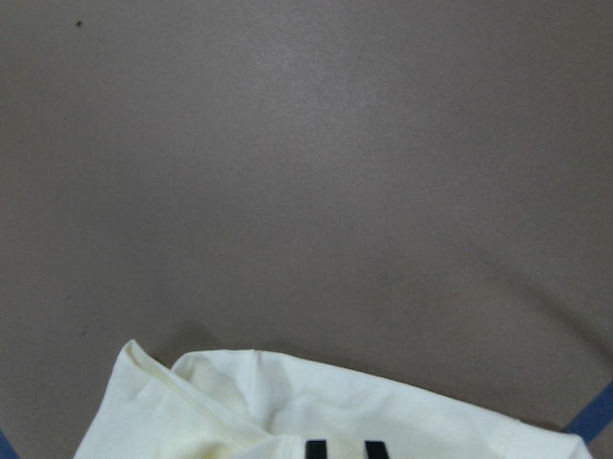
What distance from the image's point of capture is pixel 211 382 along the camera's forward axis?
205 millimetres

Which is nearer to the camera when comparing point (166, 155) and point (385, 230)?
point (385, 230)

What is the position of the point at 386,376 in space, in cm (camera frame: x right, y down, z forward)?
(3.5, 6.5, 19.5)

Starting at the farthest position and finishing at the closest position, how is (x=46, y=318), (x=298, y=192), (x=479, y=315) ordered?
(x=46, y=318) > (x=298, y=192) > (x=479, y=315)

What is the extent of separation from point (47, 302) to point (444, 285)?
0.676 feet

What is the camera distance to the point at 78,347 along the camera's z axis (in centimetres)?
23.1

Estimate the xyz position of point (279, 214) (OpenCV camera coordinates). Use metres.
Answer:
(-0.014, -0.007, 0.217)

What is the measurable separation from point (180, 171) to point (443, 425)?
0.17 m

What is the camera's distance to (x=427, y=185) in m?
0.20

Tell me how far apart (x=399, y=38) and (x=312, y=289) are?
0.13 meters

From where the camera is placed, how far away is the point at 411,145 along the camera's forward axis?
20.7cm

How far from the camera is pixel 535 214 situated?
7.52 inches

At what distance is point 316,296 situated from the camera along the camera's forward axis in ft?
0.68

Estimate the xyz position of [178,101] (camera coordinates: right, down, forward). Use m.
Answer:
(-0.069, -0.068, 0.238)

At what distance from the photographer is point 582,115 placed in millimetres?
192

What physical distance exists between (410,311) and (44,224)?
202mm

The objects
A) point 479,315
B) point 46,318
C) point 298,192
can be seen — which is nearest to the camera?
point 479,315

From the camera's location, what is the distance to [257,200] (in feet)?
0.72

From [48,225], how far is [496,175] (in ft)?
0.77

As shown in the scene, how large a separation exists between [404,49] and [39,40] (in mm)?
215

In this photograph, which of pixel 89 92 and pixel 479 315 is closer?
pixel 479 315

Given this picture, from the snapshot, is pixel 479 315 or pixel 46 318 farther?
pixel 46 318

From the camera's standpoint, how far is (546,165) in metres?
0.19
